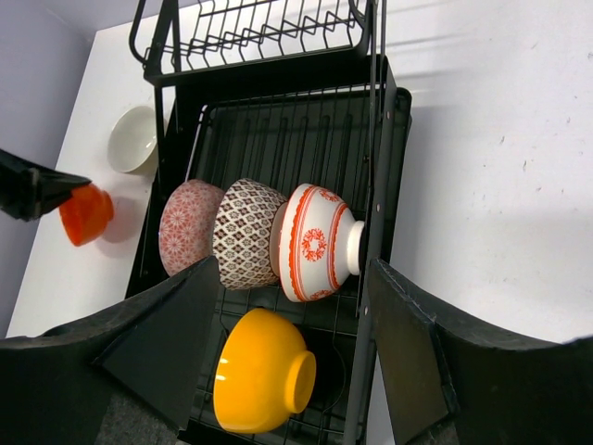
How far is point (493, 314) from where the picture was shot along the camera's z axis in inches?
14.12

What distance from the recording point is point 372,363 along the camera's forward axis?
1.136 ft

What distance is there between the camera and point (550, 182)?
1.197 feet

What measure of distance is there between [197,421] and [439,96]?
1.542 ft

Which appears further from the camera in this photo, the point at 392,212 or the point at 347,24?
the point at 347,24

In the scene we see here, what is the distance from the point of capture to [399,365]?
0.095 meters

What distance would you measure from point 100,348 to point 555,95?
46.6 centimetres

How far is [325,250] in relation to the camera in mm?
304

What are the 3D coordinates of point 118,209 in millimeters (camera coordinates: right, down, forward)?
(-323, -19, 630)

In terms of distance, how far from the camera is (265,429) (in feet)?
1.022

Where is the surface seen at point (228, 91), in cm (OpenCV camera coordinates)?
(-9.8, -16.7, 47.2)

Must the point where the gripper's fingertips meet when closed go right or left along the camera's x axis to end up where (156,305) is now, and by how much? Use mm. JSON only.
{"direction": "left", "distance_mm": 32}

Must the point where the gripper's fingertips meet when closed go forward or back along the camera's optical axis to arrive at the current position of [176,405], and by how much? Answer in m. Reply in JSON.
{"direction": "back", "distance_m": 0.049}

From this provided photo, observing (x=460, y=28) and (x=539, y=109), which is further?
(x=460, y=28)

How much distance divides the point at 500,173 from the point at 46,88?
34.51 inches

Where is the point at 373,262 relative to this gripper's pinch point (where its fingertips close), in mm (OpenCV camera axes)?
(31, -2, -13)

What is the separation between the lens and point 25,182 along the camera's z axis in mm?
460

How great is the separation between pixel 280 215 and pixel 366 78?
181mm

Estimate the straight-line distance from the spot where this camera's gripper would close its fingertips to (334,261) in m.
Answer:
0.164

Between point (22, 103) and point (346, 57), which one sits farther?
point (22, 103)

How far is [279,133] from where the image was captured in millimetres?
476

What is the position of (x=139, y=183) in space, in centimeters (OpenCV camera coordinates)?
(-28.2, -6.3, 62.3)

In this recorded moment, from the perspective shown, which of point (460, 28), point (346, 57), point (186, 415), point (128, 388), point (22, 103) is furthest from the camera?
point (22, 103)

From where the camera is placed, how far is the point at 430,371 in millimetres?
71

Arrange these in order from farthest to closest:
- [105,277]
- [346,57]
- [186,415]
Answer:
[105,277] → [346,57] → [186,415]

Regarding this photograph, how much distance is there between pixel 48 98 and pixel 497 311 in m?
0.914

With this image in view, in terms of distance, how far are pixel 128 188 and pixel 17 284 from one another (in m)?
0.342
